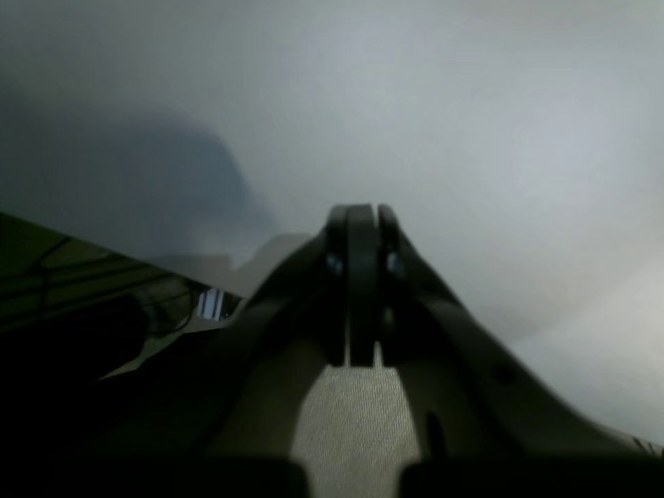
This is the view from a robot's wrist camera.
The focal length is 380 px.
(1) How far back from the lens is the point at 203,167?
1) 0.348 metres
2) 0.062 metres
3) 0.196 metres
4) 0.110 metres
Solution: 3
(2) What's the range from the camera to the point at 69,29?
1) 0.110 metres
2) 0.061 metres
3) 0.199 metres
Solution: 3
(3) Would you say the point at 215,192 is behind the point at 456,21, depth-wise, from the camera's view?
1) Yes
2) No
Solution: 1
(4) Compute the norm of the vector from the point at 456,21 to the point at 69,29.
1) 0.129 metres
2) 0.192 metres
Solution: 2
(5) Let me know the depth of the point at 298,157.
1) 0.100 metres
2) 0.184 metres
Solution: 2
